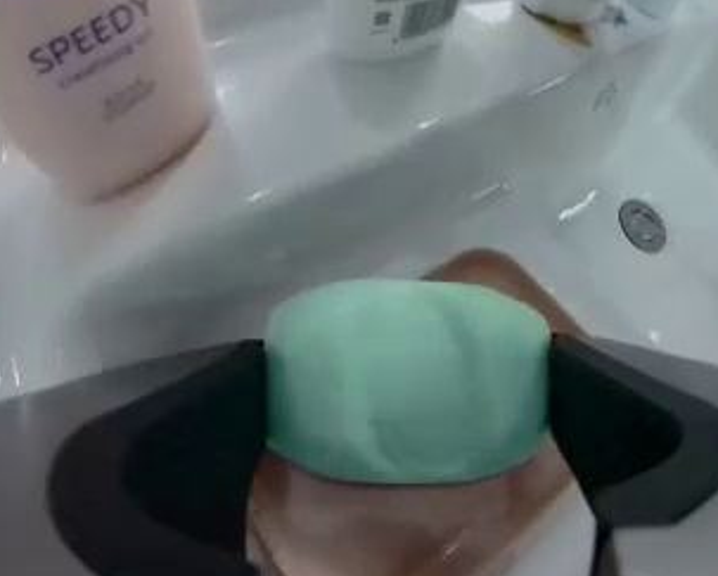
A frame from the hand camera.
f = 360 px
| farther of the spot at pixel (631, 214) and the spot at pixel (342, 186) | the spot at pixel (631, 214) |
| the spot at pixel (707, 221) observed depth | 0.288 m |
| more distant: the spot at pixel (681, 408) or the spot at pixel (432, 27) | the spot at pixel (432, 27) |
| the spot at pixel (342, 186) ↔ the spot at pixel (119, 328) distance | 0.080 m |
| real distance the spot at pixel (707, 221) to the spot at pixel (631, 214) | 0.112 m |
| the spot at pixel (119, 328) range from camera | 0.099 m |
